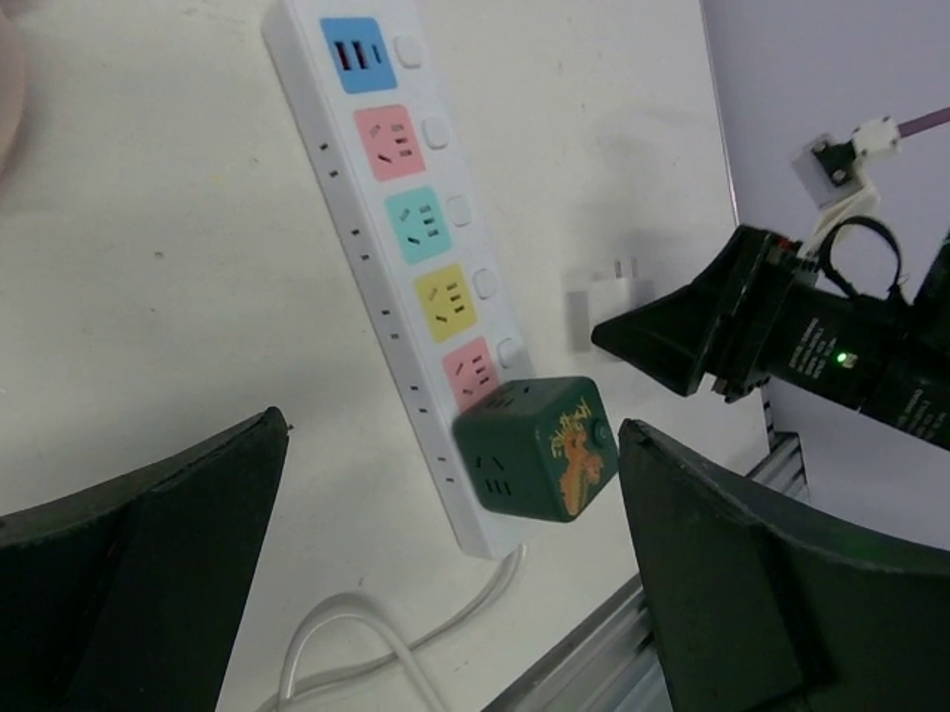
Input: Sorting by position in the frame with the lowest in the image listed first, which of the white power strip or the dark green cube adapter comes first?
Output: the dark green cube adapter
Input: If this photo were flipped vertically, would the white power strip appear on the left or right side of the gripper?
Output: left
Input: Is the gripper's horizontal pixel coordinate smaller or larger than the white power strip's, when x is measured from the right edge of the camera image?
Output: smaller
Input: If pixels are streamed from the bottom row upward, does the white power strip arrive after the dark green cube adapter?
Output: yes
